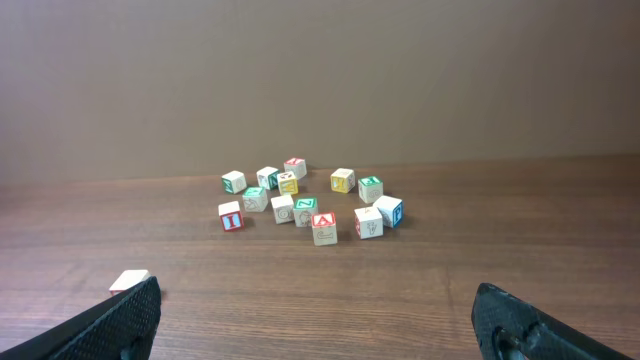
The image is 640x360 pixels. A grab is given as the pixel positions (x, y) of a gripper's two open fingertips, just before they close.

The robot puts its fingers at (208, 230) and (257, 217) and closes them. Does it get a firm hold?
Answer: Yes

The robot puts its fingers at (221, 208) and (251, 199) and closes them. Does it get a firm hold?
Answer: No

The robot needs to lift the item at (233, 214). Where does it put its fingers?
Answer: [[215, 225], [249, 217]]

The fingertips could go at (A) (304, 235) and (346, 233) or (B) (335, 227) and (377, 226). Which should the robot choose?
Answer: A

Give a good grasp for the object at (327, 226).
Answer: [[306, 235], [343, 231]]

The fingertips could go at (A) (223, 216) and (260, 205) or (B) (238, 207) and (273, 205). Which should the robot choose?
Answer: B

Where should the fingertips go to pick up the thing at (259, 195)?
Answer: [[241, 205], [272, 203]]

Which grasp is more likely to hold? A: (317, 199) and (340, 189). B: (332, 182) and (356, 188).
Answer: B

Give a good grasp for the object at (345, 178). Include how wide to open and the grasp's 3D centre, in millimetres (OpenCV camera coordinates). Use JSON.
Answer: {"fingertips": [[326, 182], [360, 189]], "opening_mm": 67, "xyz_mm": [45, 12, 551]}

